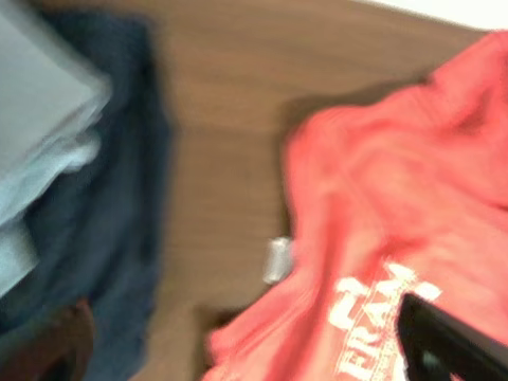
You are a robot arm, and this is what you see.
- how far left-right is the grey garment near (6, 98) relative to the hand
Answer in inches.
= 4.4 left
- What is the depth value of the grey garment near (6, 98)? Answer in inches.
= 6.3
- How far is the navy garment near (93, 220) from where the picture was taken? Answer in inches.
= 7.9
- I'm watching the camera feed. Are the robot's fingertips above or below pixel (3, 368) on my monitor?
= above
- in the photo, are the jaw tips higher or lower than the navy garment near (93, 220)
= lower
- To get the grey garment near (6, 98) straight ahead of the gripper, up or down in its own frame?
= up
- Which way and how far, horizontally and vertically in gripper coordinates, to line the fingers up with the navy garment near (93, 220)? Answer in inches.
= 3.5 left and 1.3 down
